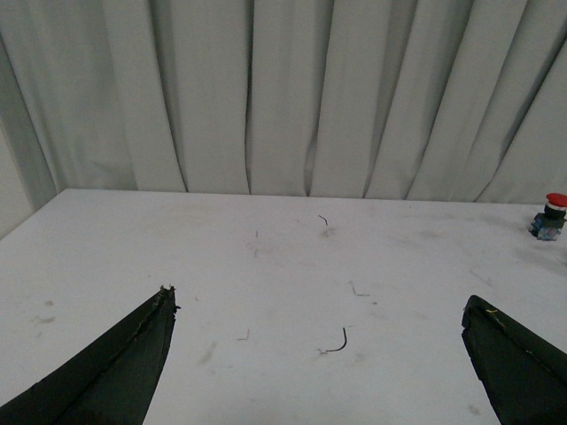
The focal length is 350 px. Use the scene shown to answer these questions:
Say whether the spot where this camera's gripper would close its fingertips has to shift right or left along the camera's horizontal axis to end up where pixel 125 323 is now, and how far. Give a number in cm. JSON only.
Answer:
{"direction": "left", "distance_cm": 4.6}

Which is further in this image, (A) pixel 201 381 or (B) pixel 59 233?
(B) pixel 59 233

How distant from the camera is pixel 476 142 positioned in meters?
0.62

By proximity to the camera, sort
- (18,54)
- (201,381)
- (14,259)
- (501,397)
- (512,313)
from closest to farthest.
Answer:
(501,397) → (201,381) → (512,313) → (14,259) → (18,54)

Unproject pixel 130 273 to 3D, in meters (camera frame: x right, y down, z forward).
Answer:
(-0.216, 0.078, 0.495)

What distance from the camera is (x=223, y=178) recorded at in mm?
676

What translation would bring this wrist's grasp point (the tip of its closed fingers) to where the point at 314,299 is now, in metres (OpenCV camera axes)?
(0.030, 0.086, 0.358)

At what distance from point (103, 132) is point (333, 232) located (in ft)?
1.48

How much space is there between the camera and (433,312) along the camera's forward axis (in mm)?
447

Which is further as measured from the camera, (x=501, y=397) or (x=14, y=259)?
(x=14, y=259)

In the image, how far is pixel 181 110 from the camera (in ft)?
1.96

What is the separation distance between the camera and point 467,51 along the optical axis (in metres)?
0.52

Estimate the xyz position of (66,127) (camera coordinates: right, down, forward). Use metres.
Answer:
(-0.384, -0.160, 0.619)

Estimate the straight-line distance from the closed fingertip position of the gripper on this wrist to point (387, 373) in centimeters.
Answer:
31.8

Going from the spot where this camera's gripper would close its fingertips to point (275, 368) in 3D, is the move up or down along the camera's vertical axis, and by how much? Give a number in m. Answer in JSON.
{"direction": "down", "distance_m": 0.137}

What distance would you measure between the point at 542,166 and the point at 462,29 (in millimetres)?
305

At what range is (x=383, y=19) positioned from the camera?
0.50m

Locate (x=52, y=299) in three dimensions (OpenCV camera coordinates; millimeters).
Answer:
(-294, 105, 444)

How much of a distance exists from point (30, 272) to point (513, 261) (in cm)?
71.5

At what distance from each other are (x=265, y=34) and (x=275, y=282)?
14.31 inches

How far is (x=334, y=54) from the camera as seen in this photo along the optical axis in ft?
1.73

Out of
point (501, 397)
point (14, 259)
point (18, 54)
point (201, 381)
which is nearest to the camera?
point (501, 397)

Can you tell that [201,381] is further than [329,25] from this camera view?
No

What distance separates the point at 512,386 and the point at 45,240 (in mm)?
637

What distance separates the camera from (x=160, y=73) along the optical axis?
0.57m

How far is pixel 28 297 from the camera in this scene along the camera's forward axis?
0.45 meters

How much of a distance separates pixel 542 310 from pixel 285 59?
19.81 inches
